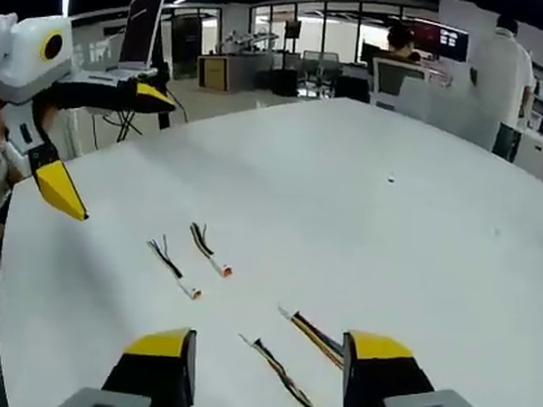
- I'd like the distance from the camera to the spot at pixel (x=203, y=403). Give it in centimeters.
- 14.9 cm from the camera.
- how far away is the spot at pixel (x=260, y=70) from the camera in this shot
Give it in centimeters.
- 492.3 cm, roughly.
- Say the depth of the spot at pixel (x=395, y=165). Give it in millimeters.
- It's 515 mm away.
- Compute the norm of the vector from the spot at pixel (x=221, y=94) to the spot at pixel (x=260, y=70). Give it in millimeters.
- Roughly 970 mm in a straight line.
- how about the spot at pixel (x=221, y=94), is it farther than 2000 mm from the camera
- Yes.
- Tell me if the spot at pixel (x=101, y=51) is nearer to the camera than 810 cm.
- Yes.
